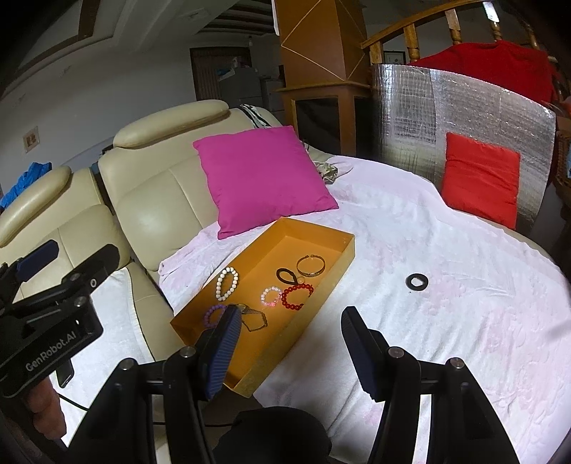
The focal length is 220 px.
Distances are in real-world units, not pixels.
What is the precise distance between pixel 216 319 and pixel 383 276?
1.175 ft

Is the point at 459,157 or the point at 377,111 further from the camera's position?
the point at 377,111

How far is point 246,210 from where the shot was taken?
24.46 inches

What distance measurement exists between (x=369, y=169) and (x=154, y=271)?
87.5 cm

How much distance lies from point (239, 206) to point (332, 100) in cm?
75.2

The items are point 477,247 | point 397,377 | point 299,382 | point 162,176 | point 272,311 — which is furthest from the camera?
point 162,176

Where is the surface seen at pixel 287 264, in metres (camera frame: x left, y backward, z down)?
(0.002, -0.498, 0.029)

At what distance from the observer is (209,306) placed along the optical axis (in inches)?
17.02

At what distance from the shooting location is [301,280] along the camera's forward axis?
45.2 centimetres

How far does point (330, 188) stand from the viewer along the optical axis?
31.56 inches

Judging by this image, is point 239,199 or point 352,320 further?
point 239,199

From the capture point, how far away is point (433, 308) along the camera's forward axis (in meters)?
0.343

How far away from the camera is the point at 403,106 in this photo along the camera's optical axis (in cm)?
82.4

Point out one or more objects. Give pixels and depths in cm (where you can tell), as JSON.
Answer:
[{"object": "red bead bracelet", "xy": [297, 296]}, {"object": "silver foil panel", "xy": [460, 111]}, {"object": "orange tray", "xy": [321, 230], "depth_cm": 49.3}, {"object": "pink bracelet", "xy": [270, 295]}, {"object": "purple bead bracelet", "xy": [211, 315]}, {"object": "red cushion", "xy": [480, 175]}]

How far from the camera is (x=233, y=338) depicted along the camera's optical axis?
104 mm

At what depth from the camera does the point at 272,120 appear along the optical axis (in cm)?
101.9

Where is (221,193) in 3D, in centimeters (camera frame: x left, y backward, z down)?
(20.0, -61.6, -17.1)

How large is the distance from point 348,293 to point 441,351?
0.702ft
